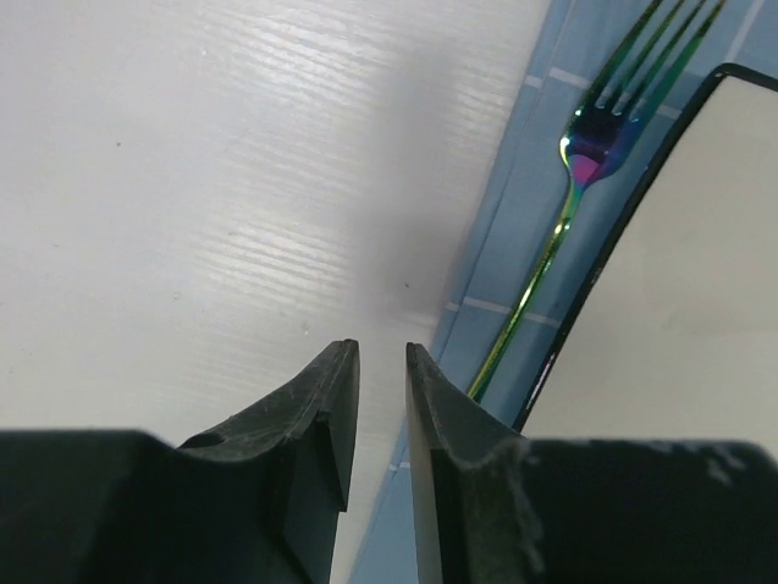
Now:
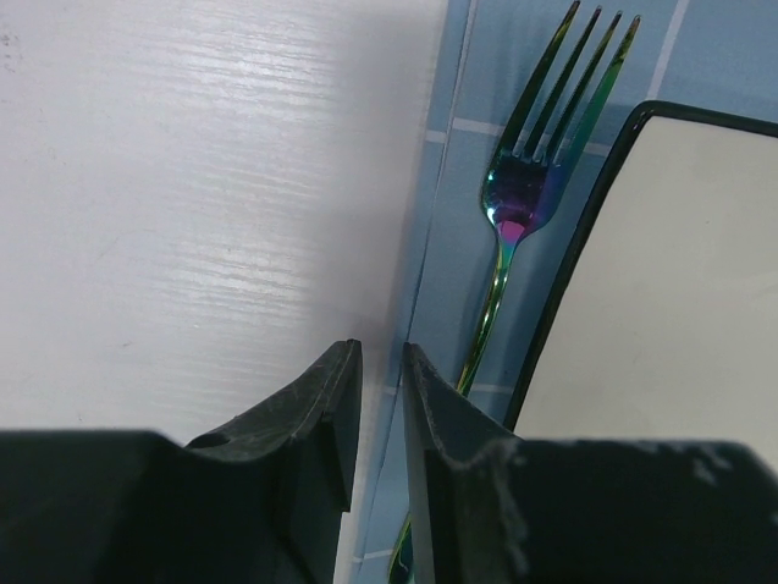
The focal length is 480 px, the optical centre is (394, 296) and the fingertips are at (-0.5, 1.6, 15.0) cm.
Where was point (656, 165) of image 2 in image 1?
[719, 129]
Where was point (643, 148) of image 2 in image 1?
[710, 111]
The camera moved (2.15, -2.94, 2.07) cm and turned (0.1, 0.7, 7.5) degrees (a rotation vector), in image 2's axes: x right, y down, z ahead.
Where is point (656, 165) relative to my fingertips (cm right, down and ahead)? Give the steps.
Same point in image 1: (719, 129)
Lens distortion: small
Without the rotation = (719, 129) rotated by (-0.1, -0.7, -7.5) degrees = (686, 91)
Shift in y = 91 − 165 = -74 px
Pixels from centre = 91 − 296 = -205 px
Depth = (focal length × move down − pixels from centre × move ahead) / shift = (480 × (-2.94) − (-205) × 2.07) / (-74) = (-1411.2 − (-424.35)) / (-74) = -986.85 / (-74) = 13.3 cm
Right of the camera = (x − centre x) × depth / focal length = (656 − 394) × 13.3 / 480 = 7.3 cm
Down from the camera = (y − centre y) × depth / focal length = (165 − 296) × 13.3 / 480 = -3.6 cm
Offset = (right, down, depth) − fingertips = (7.3, -3.6, 13.3) − (-0.5, 1.6, 15.0) = (7.8, -5.2, -1.7) cm
Is that point where the fingertips would close? no
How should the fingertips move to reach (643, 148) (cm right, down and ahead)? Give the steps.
Same point in image 1: (710, 111)
Lens distortion: small
Without the rotation = (710, 111) rotated by (-0.1, -0.7, -7.5) degrees = (675, 74)
Shift in y = 74 − 148 = -74 px
Pixels from centre = 74 − 296 = -222 px
Depth = (focal length × move down − pixels from centre × move ahead) / shift = (480 × (-2.94) − (-222) × 2.07) / (-74) = (-1411.2 − (-459.54)) / (-74) = -951.66 / (-74) = 12.9 cm
Right of the camera = (x − centre x) × depth / focal length = (643 − 394) × 12.9 / 480 = 6.7 cm
Down from the camera = (y − centre y) × depth / focal length = (148 − 296) × 12.9 / 480 = -4.0 cm
Offset = (right, down, depth) − fingertips = (6.7, -4.0, 12.9) − (-0.5, 1.6, 15.0) = (7.2, -5.6, -2.1) cm
Is that point where the fingertips would close? no
